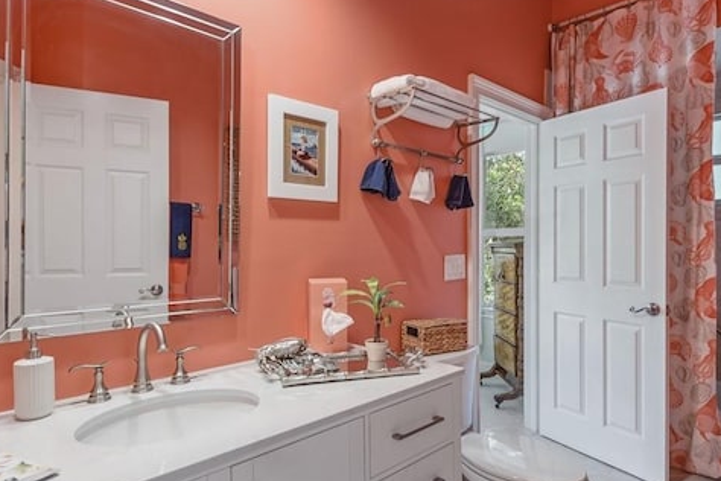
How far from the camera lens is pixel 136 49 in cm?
131

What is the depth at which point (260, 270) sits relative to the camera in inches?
60.8

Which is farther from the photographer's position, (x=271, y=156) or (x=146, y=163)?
(x=271, y=156)

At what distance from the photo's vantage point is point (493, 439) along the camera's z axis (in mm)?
1783

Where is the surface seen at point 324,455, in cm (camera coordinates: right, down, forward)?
(-9, 52, 106)

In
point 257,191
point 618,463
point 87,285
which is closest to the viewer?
point 87,285

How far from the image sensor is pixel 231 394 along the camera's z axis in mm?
1253

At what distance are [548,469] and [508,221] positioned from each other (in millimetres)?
2871

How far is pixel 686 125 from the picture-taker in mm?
2401

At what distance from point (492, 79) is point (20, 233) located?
2297 millimetres

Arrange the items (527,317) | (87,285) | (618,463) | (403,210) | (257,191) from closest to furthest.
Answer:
(87,285), (257,191), (403,210), (618,463), (527,317)

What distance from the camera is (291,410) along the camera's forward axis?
110 cm

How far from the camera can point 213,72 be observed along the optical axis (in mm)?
1453

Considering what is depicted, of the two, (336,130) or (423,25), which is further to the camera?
(423,25)

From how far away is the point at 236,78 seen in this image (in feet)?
4.87

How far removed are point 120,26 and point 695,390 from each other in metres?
3.05

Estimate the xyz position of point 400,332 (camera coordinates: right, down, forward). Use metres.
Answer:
(0.18, 0.42, 2.00)

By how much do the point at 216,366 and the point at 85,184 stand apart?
25.6 inches

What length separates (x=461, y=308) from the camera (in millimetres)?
2337

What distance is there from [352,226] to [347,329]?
0.42m

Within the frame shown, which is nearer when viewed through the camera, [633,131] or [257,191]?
[257,191]

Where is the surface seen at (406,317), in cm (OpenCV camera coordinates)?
(21, 36, 205)

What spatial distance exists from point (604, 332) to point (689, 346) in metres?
0.43
